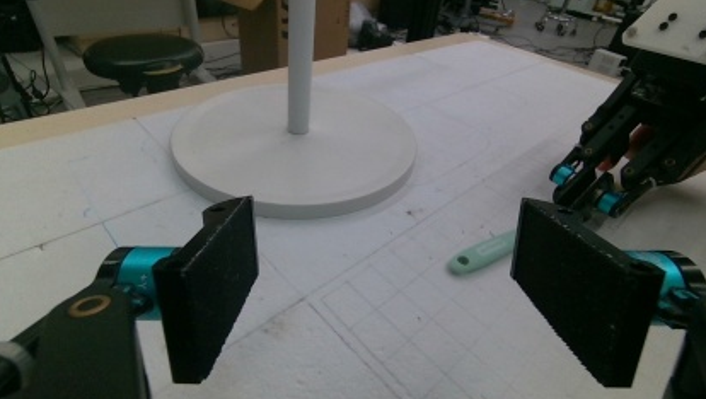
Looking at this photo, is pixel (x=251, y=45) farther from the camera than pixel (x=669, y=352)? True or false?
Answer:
True.
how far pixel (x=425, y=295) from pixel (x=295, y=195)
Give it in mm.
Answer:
About 111 mm.
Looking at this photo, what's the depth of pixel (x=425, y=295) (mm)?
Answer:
About 215 mm.
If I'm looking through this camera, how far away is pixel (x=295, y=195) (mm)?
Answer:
About 260 mm.
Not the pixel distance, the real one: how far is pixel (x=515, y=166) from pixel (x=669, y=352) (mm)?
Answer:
About 182 mm.
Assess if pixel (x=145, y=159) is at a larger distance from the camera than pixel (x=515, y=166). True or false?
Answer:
False.
